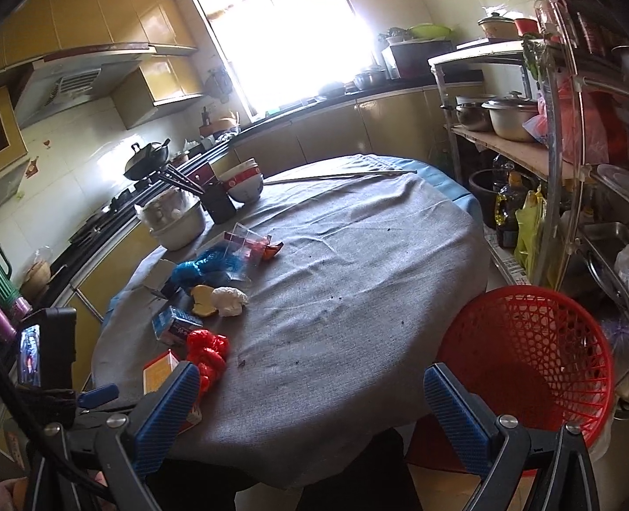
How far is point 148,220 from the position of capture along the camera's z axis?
25.45 inches

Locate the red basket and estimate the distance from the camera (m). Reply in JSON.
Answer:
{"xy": [524, 357], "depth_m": 0.297}

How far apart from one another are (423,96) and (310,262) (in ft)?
5.032

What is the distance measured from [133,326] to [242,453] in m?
0.396

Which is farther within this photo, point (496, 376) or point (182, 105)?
point (182, 105)

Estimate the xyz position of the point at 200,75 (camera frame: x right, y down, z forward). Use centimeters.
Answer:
(-96.9, -161.7, 181.7)

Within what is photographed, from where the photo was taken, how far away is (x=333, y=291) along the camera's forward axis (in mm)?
331

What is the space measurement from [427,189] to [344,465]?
425 mm

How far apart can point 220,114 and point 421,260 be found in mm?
2290

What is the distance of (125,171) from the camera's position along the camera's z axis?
1.185 m

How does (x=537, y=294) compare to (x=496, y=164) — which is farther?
(x=496, y=164)

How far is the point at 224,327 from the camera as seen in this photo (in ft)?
1.134

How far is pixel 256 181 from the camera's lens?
0.729 metres

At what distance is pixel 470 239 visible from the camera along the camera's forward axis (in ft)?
1.004

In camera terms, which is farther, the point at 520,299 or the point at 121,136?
the point at 121,136

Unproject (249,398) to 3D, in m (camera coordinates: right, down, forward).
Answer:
(-0.067, 0.144, 0.239)

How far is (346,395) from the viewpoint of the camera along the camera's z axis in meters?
0.211

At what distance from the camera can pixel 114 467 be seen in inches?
1.43
